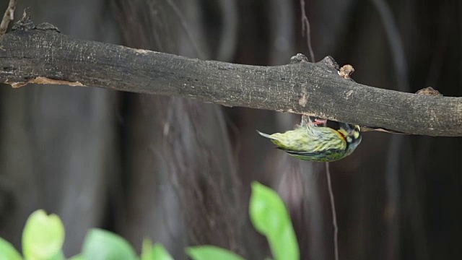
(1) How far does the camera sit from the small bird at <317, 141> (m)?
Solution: Approximately 1.153 m.
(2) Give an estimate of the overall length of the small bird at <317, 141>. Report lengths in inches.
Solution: Looks like 5.7 in.
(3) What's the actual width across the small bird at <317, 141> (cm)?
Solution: Around 5.8 cm, I'd say.
